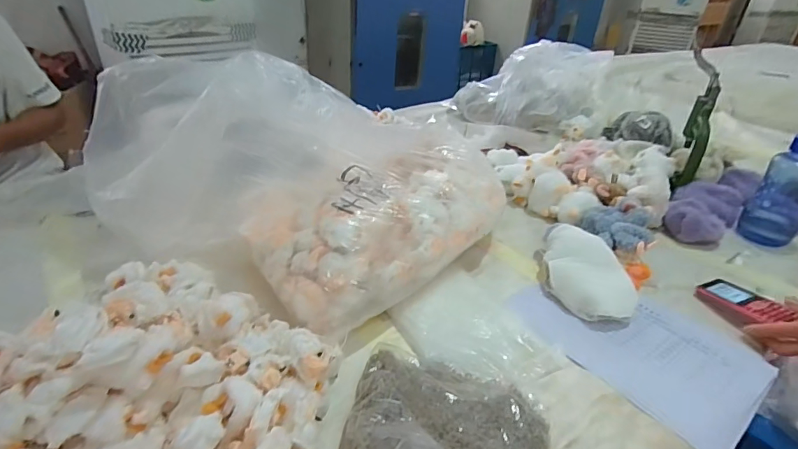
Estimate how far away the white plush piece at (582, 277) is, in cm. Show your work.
Opposite edges: (544, 237), (631, 317)
Actual size ≈ 19.0 cm
Apparent size = √((631 − 544)² + (317 − 237)²) = 118 px
Focal length ≈ 430 px
Depth = focal length × actual size ÷ apparent size = 430 × 19.0 ÷ 118 = 69.2 cm
